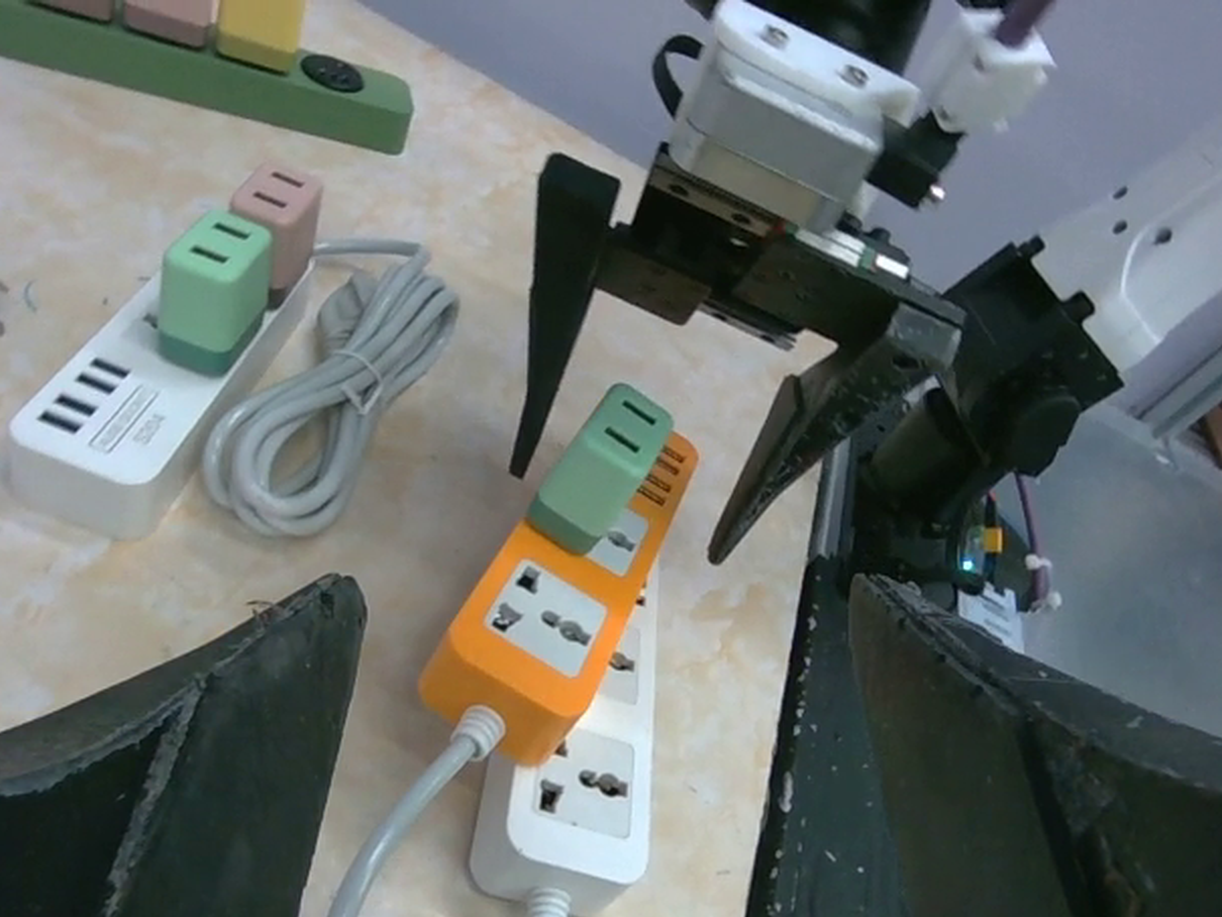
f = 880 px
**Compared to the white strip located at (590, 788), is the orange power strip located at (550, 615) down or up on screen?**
up

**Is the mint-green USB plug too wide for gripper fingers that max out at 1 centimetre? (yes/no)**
yes

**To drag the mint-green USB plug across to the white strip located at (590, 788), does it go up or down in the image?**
down

